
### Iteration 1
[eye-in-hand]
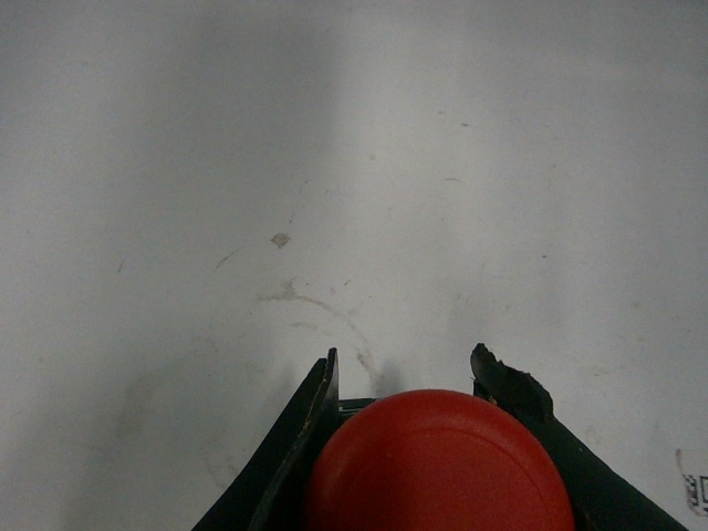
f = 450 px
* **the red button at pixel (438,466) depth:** 6.3 centimeters
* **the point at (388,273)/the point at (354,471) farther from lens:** the point at (388,273)
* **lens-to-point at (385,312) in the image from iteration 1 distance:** 14.2 centimeters

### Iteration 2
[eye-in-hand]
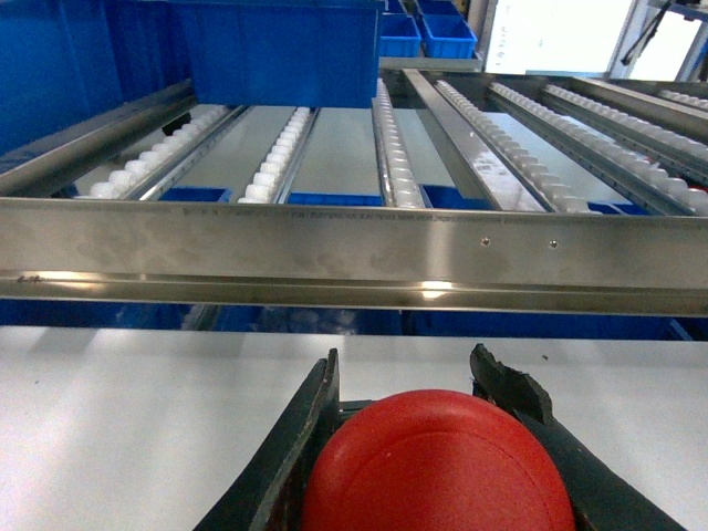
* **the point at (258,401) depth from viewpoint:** 40.6 centimeters
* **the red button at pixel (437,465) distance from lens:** 6.2 centimeters
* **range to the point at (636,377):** 44.7 centimeters
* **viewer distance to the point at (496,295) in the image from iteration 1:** 14.6 centimeters
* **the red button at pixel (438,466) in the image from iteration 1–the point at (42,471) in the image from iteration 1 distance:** 11.9 centimeters
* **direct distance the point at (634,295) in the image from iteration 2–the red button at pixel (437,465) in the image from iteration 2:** 39.3 centimeters
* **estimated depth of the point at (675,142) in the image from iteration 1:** 16.7 centimeters
